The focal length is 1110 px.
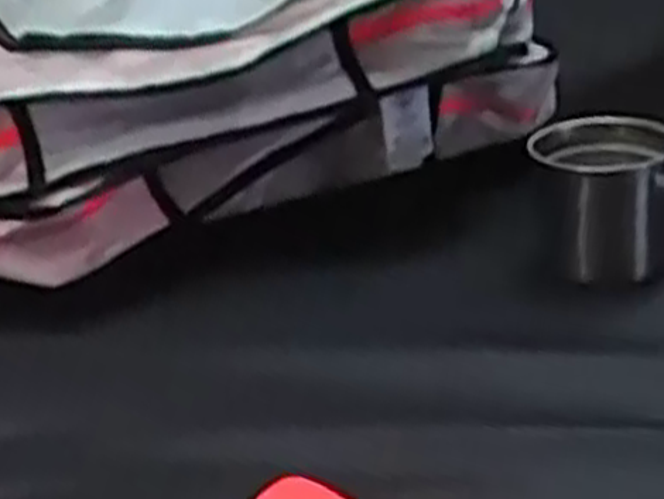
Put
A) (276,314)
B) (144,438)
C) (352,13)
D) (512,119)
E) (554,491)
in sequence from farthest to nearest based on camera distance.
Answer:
(512,119)
(352,13)
(276,314)
(144,438)
(554,491)

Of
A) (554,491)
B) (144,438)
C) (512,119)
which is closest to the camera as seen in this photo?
(554,491)

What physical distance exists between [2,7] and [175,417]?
19.98 inches

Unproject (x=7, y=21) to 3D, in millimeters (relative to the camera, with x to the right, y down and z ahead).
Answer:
(-293, -206, 1004)

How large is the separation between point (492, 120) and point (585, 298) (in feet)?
0.921

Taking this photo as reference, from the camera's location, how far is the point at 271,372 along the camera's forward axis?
70.9 cm

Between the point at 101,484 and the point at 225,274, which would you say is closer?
the point at 101,484

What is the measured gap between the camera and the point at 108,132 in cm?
83.2

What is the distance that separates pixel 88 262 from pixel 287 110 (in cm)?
19.2

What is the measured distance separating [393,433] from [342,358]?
0.375ft

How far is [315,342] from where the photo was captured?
30.16 inches

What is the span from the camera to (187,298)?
0.814m

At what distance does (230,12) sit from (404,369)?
0.454 meters

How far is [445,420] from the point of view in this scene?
641 mm

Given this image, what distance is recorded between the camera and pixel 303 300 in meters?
0.818

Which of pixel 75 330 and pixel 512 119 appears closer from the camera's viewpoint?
pixel 75 330

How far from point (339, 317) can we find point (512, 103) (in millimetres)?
325

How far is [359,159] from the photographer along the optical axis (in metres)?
0.946

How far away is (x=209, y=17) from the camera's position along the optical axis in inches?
40.61

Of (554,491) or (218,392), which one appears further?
(218,392)

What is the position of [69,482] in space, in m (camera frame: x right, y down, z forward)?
(-0.142, 0.126, 0.601)

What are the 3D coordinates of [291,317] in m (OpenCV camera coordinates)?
(-0.029, 0.048, 0.791)

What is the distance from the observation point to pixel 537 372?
2.214 feet
